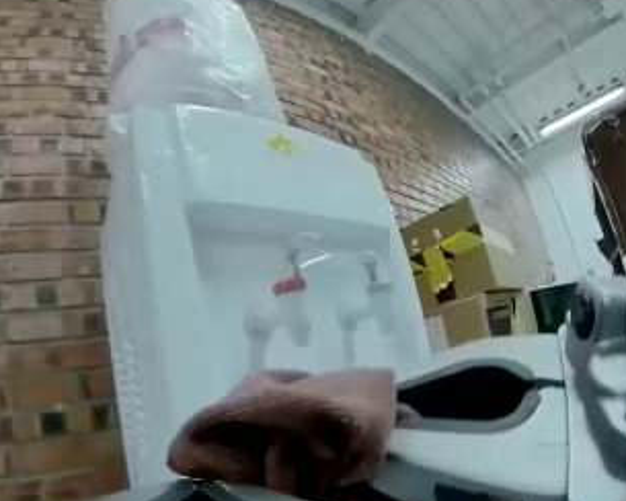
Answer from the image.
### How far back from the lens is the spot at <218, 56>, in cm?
36.9 centimeters.

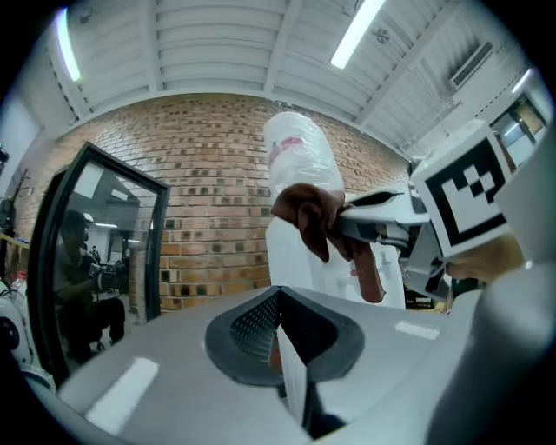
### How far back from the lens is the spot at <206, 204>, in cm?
60.3 centimeters.

